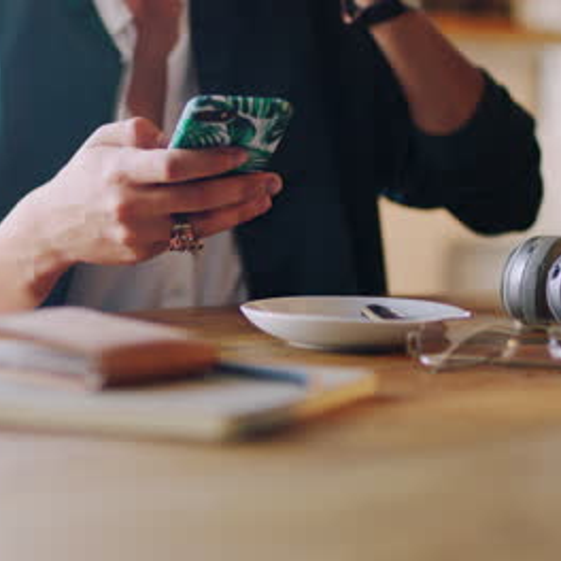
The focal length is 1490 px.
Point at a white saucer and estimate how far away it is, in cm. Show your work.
Pixel: (343, 319)
Edge pixels: (249, 319), (470, 315)
Apparent size = sqrt((470 - 249)**2 + (319 - 315)**2) = 221 px
Physical size ~ 14.3 cm
Depth = focal length * physical size / apparent size = 1490 * 14.3 / 221 = 96.4 cm
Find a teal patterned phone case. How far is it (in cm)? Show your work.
Pixel: (234, 126)
Edge pixels: (179, 124), (287, 126)
Apparent size = sqrt((287 - 179)**2 + (126 - 124)**2) = 108 px
Physical size ~ 6.9 cm
Depth = focal length * physical size / apparent size = 1490 * 6.9 / 108 = 95.2 cm
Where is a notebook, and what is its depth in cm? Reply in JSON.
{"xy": [77, 409], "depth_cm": 75.5}
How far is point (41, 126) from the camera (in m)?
1.40
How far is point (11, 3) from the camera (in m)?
1.41
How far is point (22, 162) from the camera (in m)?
1.39
